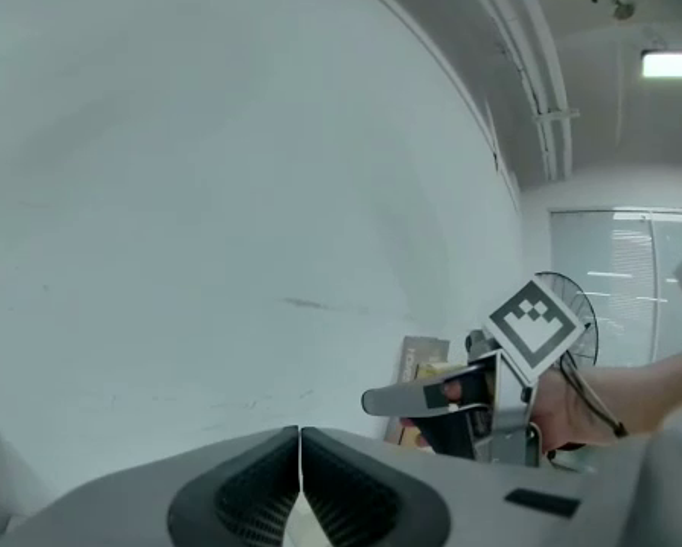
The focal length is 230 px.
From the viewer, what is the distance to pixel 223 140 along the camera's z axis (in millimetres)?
239

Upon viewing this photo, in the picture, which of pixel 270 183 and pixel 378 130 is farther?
pixel 378 130

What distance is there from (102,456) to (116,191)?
0.933ft

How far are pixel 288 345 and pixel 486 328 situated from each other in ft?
0.740

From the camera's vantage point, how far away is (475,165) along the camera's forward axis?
3.052ft

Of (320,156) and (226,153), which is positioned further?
(320,156)

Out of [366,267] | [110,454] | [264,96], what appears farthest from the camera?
[366,267]

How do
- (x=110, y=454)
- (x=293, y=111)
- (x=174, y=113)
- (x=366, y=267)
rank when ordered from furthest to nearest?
(x=366, y=267), (x=293, y=111), (x=174, y=113), (x=110, y=454)

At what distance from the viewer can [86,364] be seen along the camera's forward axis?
4.92 inches

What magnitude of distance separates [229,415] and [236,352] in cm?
8.1

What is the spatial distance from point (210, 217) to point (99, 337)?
17.2 cm

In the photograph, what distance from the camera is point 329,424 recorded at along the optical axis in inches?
13.06

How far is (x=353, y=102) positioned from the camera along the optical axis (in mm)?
405

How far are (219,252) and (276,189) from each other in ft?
0.367

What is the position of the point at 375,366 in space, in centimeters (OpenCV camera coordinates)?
(6.8, 17.2, 41.2)

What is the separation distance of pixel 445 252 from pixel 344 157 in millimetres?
398

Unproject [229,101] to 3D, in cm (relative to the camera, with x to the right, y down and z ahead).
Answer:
(-13.1, -22.7, 24.4)

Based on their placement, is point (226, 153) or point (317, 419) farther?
point (317, 419)

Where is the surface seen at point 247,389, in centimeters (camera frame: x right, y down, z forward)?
(-11.2, 14.2, 24.2)

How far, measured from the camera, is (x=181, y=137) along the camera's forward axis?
0.206 m

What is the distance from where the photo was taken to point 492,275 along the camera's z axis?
1037mm

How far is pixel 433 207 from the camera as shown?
0.589 metres

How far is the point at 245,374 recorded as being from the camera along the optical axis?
24.3 centimetres
